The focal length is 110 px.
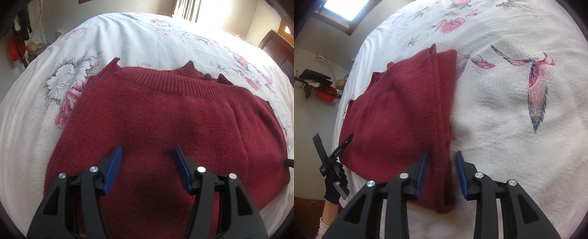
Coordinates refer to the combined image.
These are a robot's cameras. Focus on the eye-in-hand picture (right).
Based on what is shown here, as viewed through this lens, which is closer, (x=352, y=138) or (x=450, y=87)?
(x=450, y=87)

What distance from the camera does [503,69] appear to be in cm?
12.3

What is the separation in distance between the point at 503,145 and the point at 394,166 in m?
0.156

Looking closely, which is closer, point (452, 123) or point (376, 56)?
point (452, 123)

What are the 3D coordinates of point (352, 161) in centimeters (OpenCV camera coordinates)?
(-27.6, 11.1, 25.4)

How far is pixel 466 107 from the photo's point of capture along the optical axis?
14.4cm

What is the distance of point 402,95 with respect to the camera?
0.173 metres

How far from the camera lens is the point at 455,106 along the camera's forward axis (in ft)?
0.497

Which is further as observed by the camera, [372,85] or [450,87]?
[372,85]

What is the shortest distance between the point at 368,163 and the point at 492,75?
28.6 cm

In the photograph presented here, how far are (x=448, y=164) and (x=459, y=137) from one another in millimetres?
36

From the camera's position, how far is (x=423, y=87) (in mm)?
149

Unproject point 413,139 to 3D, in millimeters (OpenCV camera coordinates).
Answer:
(-37, 19, 142)

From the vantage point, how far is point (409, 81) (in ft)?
0.553

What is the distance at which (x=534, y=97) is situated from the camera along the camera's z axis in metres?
0.095

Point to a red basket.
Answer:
(325, 93)

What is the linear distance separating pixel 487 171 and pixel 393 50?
1.603ft

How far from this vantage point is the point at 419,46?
25.7cm
